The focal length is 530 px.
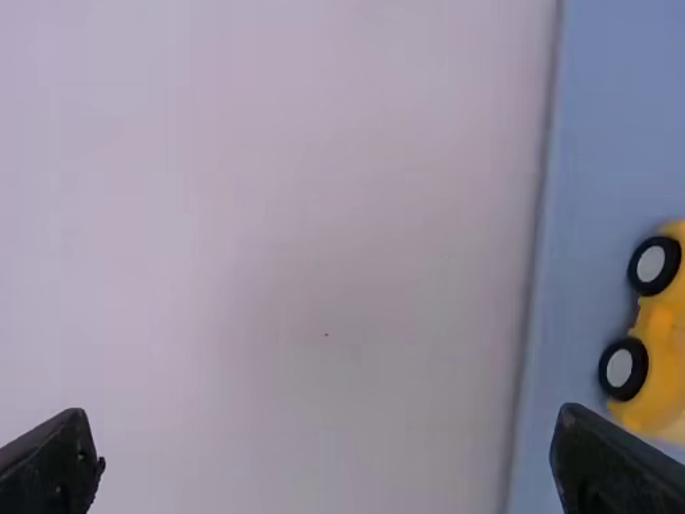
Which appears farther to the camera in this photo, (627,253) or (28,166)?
(627,253)

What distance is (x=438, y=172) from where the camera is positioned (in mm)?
249

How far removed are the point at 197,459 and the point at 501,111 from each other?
21.4 centimetres

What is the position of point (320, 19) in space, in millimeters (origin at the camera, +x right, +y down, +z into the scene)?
(-10, -111, 244)

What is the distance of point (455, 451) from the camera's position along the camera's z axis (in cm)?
24.9

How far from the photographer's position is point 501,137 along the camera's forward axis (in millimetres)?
252

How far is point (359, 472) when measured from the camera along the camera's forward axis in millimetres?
244

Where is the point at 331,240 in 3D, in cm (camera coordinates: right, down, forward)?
(-0.5, -0.8, 24.3)

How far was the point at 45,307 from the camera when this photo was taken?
0.230 meters

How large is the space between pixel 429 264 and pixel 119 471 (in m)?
0.169

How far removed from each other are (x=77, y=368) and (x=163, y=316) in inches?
1.75

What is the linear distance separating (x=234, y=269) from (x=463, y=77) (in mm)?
140

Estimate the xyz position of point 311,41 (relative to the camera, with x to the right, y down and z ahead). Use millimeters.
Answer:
(-14, -101, 243)

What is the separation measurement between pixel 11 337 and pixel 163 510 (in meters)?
0.103

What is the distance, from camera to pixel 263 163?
0.789 feet

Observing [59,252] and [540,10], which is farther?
[540,10]

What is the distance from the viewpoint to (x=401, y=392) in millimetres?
246

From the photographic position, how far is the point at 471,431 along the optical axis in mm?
250

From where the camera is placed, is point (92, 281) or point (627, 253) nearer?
point (92, 281)

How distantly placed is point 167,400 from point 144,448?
2.4 cm

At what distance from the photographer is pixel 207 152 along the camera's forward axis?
0.780 ft
